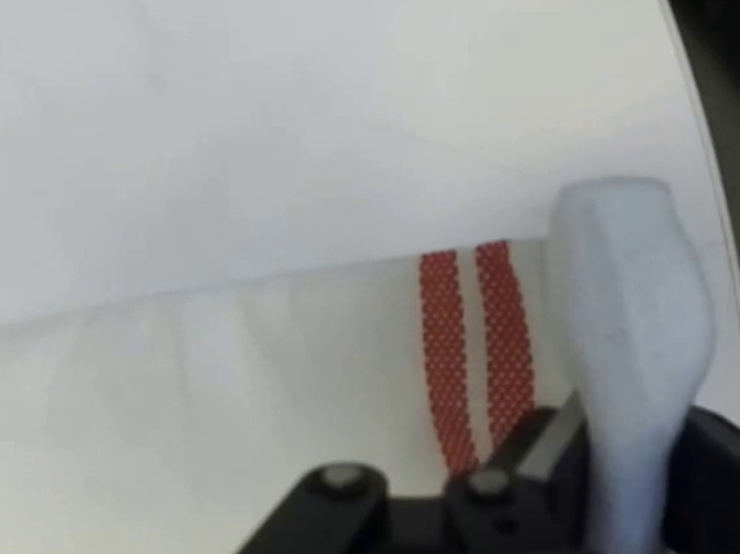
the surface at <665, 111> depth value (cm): 24.5
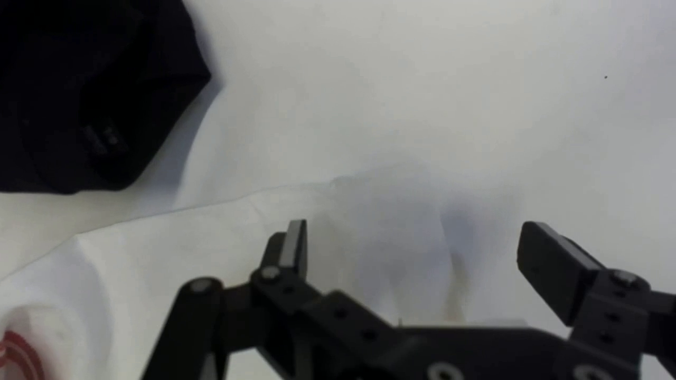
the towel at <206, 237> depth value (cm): 20.6
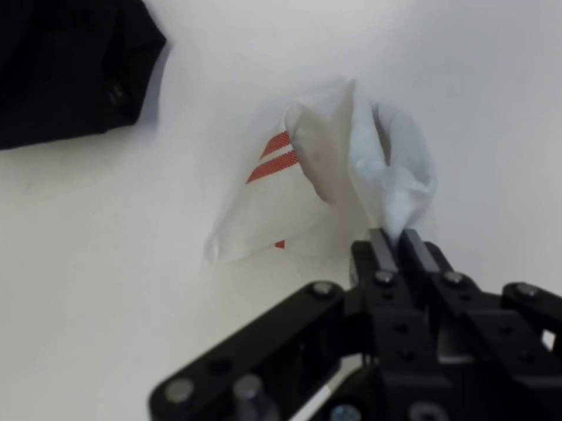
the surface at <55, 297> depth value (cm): 46.7
